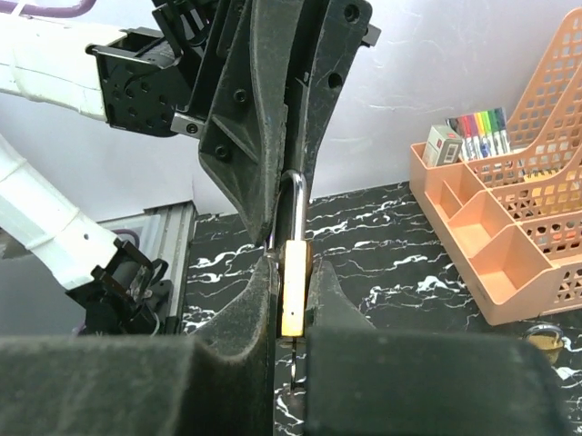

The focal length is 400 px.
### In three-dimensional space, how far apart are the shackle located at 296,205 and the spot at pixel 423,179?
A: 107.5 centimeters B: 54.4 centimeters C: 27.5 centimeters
B

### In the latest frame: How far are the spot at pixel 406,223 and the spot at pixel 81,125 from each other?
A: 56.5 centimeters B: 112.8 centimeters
A

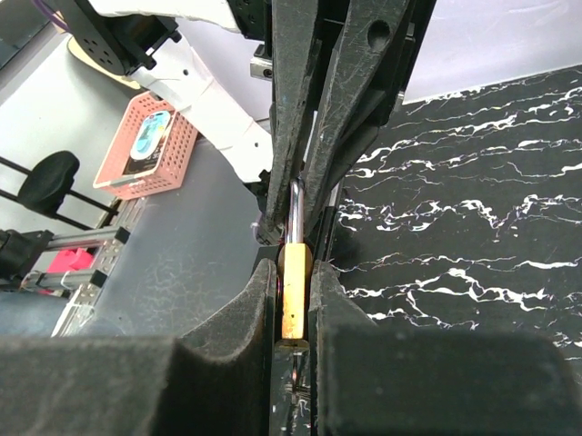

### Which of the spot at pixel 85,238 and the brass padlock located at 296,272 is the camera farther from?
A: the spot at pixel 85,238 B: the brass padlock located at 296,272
A

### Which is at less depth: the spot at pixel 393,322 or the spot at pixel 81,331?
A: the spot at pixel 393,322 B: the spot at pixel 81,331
A

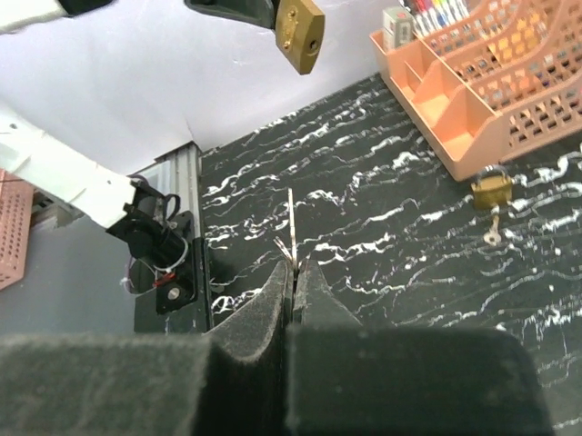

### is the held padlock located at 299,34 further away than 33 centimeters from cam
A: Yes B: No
B

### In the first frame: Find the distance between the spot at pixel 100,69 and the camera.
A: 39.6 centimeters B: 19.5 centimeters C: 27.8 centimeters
C

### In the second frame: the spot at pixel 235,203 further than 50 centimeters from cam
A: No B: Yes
B

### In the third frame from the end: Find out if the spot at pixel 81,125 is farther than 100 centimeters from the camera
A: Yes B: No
B

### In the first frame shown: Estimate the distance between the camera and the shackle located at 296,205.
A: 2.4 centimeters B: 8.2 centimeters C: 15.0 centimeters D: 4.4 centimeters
C

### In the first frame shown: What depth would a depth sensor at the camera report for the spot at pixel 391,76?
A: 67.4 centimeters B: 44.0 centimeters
A

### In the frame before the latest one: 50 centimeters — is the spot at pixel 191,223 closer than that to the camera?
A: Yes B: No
B

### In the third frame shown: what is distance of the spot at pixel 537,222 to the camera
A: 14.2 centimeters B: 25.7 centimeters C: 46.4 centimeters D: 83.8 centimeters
C

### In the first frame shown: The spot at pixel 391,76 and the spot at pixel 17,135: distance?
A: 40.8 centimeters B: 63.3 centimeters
B

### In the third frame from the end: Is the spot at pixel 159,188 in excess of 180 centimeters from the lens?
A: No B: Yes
A

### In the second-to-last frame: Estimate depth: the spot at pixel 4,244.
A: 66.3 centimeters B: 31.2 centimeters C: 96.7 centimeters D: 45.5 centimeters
C

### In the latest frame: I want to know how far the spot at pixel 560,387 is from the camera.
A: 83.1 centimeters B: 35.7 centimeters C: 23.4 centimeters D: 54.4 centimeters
B

